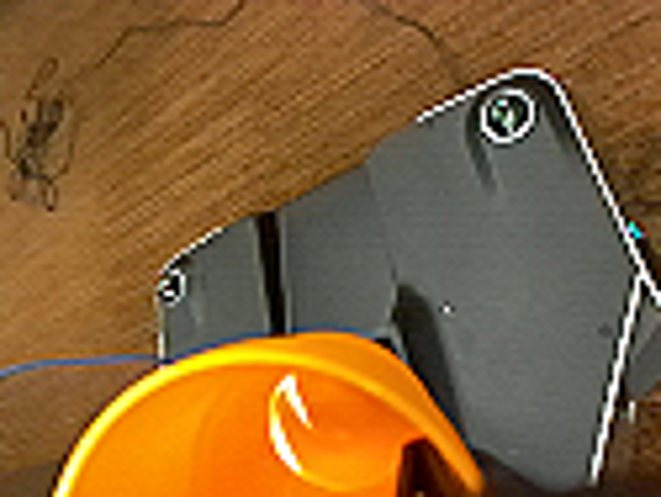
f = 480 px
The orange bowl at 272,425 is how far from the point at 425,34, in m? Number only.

0.769

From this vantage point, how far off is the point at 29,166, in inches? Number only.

54.4

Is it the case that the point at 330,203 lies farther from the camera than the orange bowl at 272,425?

yes

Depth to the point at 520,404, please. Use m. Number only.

0.422

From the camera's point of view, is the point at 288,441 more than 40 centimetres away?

no

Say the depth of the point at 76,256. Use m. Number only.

1.258

